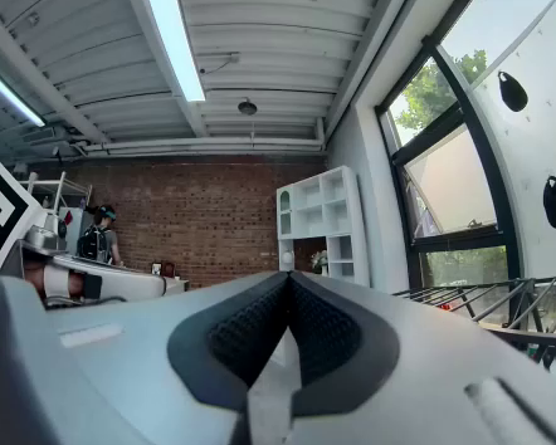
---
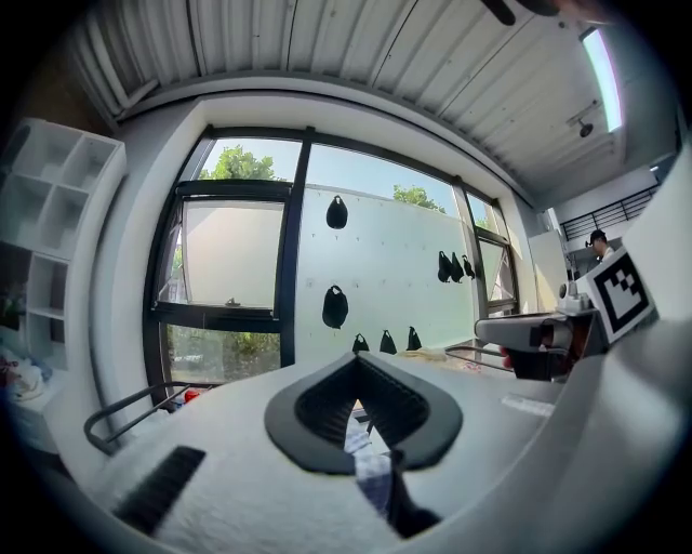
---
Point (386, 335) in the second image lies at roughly 1.04 m from the camera.
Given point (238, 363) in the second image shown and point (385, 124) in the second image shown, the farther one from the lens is point (385, 124) in the second image shown.
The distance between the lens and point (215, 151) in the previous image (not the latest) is 2.46 m.
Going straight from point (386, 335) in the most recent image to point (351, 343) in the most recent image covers 0.24 m.
